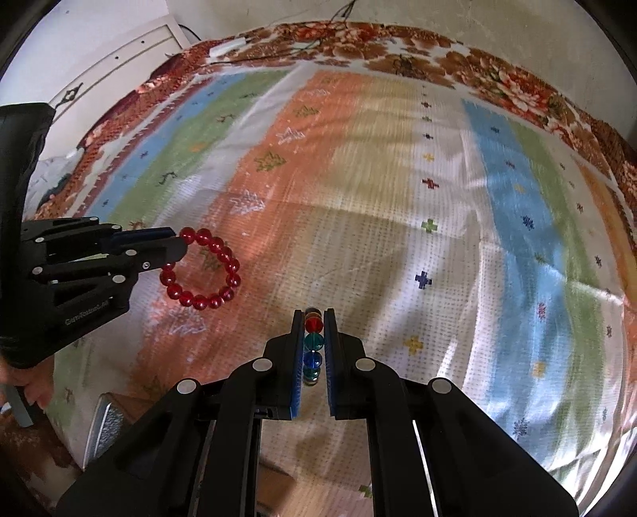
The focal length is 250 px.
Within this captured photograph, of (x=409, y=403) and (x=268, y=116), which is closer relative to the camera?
(x=409, y=403)

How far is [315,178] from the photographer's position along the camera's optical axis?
0.26m

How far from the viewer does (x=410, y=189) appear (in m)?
0.24

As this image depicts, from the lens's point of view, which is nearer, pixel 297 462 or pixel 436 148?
pixel 297 462

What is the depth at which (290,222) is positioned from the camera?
0.765 feet

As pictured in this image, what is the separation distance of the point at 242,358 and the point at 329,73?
21.11 inches

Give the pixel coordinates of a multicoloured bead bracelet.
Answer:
(313, 341)

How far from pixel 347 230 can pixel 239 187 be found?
0.446 ft

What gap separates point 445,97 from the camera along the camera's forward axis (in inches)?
14.24

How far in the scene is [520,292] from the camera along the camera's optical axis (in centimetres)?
17.1

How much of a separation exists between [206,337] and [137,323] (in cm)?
8.3

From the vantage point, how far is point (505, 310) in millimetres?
168

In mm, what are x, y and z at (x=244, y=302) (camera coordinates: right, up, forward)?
(-62, -35, 198)

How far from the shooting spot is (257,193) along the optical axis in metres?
0.26

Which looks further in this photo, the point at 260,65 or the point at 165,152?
the point at 260,65

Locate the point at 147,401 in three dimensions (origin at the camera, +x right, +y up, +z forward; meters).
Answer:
(-0.153, -0.127, 0.152)

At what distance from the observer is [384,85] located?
376 millimetres

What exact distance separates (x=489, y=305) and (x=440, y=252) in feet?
0.22
